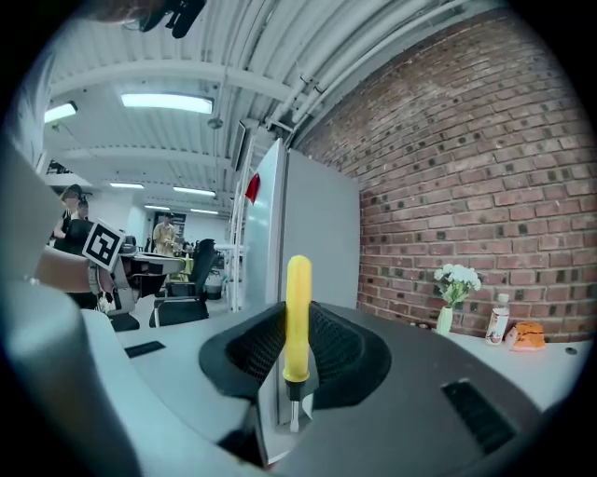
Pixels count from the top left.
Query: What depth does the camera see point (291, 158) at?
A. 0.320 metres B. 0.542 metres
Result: B
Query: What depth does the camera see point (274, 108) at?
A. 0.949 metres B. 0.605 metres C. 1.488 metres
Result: C
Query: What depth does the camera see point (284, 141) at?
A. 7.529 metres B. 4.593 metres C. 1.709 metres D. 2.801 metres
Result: C
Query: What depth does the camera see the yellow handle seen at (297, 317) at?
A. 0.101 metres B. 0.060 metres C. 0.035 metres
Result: A
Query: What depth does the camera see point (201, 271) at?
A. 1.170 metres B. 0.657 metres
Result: A
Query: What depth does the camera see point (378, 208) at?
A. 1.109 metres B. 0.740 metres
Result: B
